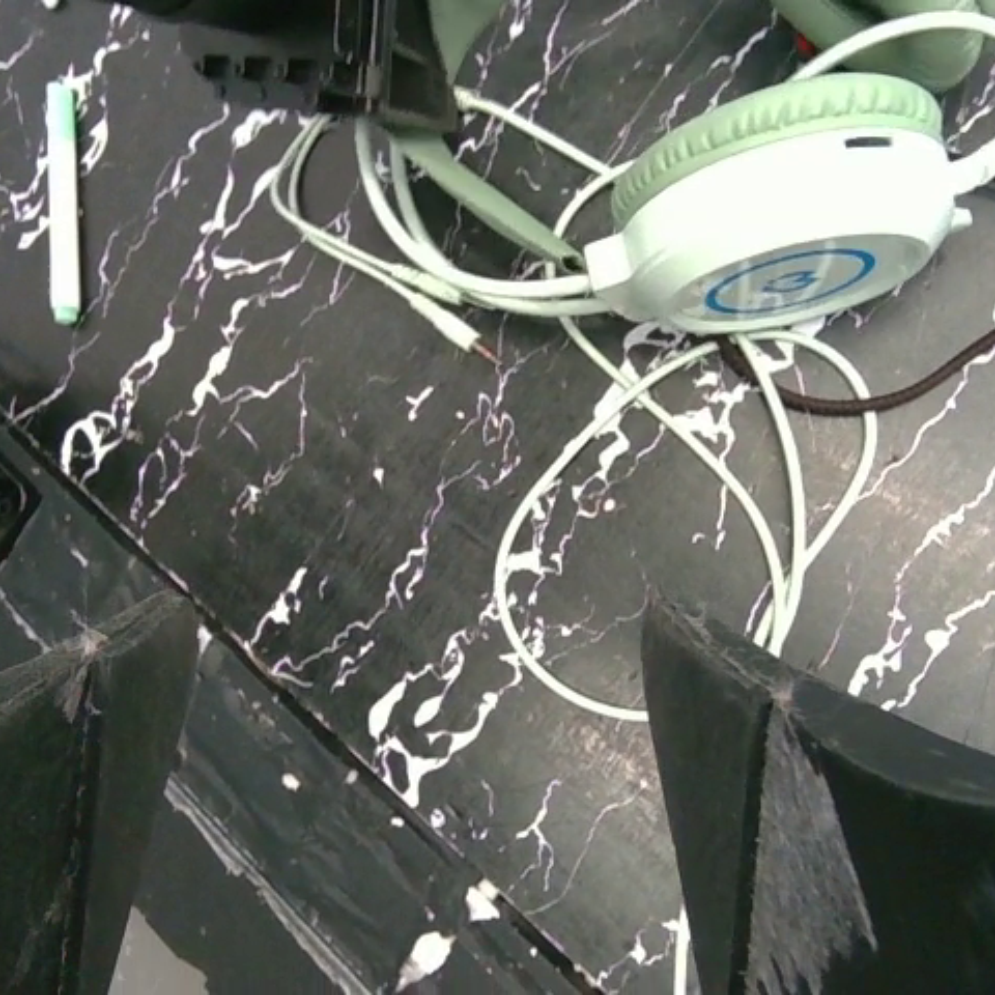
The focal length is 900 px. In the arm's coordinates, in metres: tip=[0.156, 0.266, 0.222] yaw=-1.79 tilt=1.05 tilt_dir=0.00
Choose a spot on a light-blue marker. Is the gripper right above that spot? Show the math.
Light-blue marker: pixel (65, 104)
Where the gripper would land: (627, 621)
Offset right in the image ≈ -0.270 m
Offset up in the image ≈ 0.260 m
Image right, in the arm's axes = (cos(yaw), sin(yaw)) = (cos(-1.79), sin(-1.79)) = (-0.217, -0.976)
Image up, in the arm's axes = (-sin(yaw), cos(yaw)) = (0.976, -0.217)
Move = offset right × image right + offset up × image up = -0.270 × (-0.217, -0.976) + 0.260 × (0.976, -0.217) = (0.312, 0.207) m
New position = tip + move = (0.156, 0.266) + (0.312, 0.207) = (0.468, 0.473) m
Length of the move = √(0.312² + 0.207²) = 0.374 m
Lined up (within 0.02 m)? 0.374 ≥ 0.02, so no
